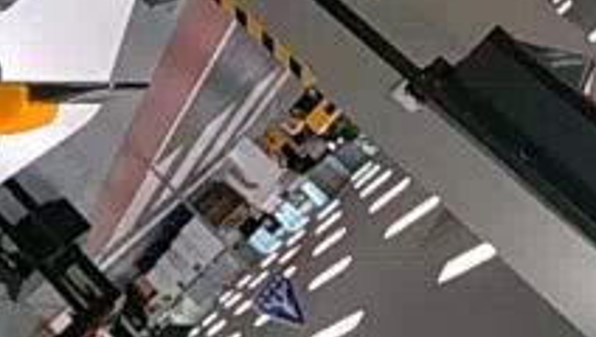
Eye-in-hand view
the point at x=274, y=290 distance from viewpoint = 5.41 metres
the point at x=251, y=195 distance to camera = 10.75 metres
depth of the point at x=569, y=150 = 1.81 metres
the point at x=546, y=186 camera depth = 1.79 metres
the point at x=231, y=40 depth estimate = 4.97 metres
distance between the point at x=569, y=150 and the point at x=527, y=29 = 1.15 metres
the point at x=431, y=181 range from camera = 2.95 metres
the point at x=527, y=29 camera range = 2.79 metres
